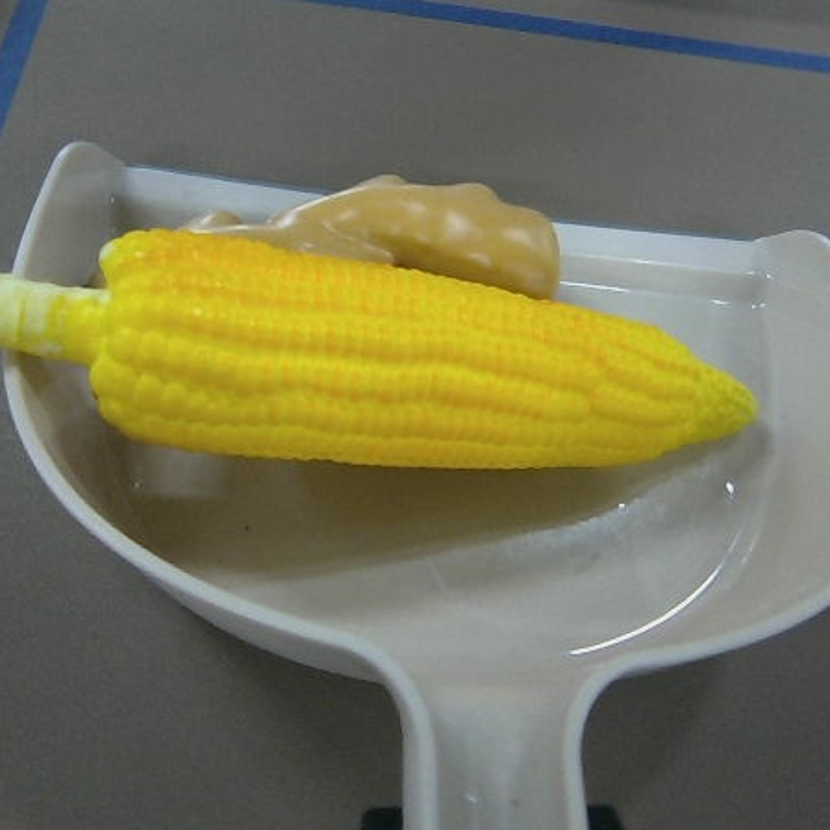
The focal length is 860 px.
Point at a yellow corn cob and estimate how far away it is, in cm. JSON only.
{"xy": [238, 347], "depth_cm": 18.2}
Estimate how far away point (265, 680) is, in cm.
21.7
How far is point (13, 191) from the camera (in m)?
0.274
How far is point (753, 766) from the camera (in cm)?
22.3
